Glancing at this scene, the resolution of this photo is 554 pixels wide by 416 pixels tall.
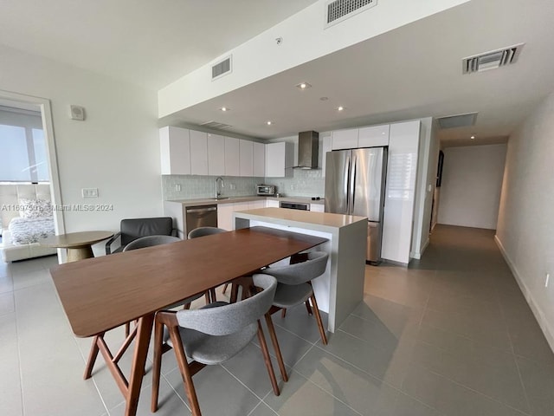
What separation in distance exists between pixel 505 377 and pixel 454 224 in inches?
257

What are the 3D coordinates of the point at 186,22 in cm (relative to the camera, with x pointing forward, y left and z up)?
(199, 78, 160)

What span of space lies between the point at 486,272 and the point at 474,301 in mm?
1171

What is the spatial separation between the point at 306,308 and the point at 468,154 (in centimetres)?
713

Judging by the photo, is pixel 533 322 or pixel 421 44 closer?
pixel 421 44

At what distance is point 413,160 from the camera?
132 inches

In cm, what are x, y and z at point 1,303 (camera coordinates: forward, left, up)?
(239, 285, -99)

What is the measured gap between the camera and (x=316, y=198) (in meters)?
4.79

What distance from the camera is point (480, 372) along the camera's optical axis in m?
1.59

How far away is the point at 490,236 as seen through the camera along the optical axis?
18.1 ft

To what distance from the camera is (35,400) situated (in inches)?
54.0

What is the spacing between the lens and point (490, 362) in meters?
1.67

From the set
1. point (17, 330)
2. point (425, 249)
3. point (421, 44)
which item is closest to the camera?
point (421, 44)

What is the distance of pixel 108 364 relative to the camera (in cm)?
132

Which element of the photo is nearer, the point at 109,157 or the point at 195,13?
the point at 195,13

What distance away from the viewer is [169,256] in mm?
1541

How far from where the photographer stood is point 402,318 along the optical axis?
87.0 inches

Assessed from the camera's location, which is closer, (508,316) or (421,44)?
(421,44)

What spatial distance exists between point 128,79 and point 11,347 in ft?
10.6

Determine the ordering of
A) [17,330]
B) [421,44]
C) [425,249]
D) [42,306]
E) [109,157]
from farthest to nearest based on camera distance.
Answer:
1. [425,249]
2. [109,157]
3. [42,306]
4. [17,330]
5. [421,44]

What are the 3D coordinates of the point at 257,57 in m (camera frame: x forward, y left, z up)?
(2.20, 0.19, 1.43)

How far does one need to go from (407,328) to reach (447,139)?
5491mm

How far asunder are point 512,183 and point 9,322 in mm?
7132
